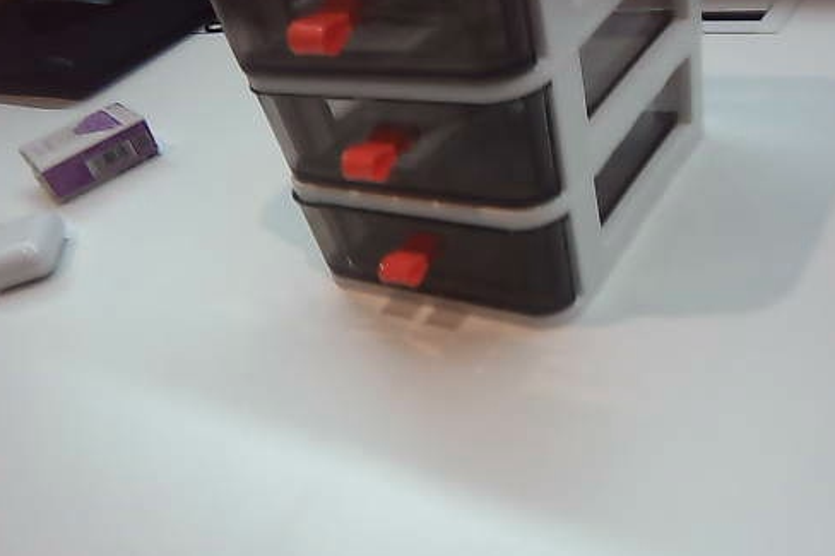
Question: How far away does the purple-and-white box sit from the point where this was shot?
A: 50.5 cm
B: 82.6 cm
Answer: A: 50.5 cm

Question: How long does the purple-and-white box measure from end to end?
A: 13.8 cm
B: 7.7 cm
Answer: B: 7.7 cm

